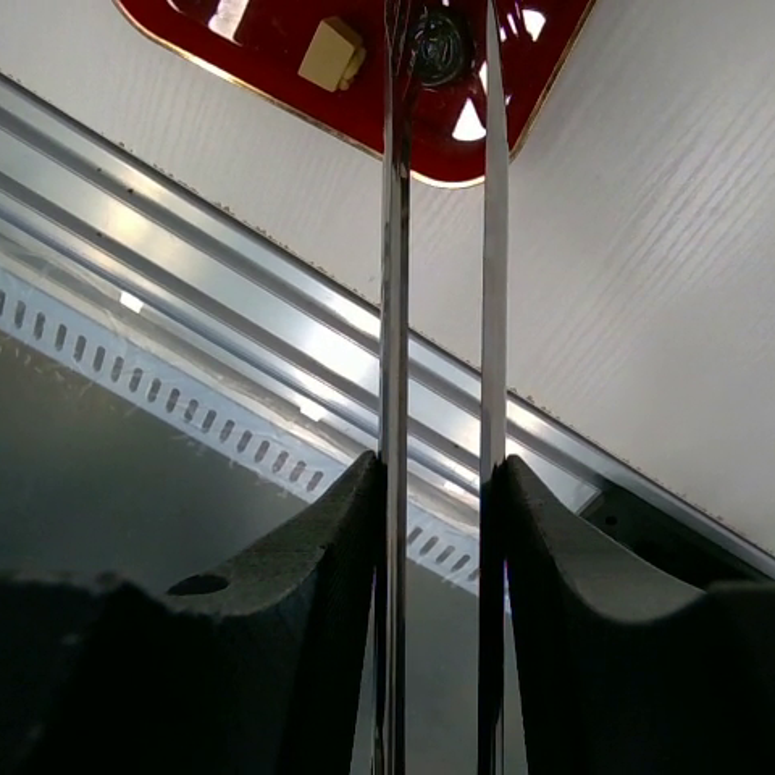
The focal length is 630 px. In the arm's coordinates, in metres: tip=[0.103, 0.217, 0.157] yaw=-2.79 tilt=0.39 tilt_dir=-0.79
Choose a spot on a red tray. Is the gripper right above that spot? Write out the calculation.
Red tray: at (251, 41)
Where the gripper would land: (504, 263)
Gap right in the image ≈ -0.101 m
Gap up in the image ≈ 0.085 m
Image right, in the arm's axes = (cos(yaw), sin(yaw)) = (cos(-2.79), sin(-2.79)) = (-0.939, -0.344)
Image up, in the arm's axes = (-sin(yaw), cos(yaw)) = (0.344, -0.939)
Move = gap right × image right + gap up × image up = -0.101 × (-0.939, -0.344) + 0.085 × (0.344, -0.939) = (0.124, -0.045) m
Goal = tip + move = (0.103, 0.217) + (0.124, -0.045) = (0.227, 0.172) m
Length of the move = √(0.124² + (-0.045)²) = 0.132 m
Lined up (within 0.02 m)? 0.132 ≥ 0.02, so no
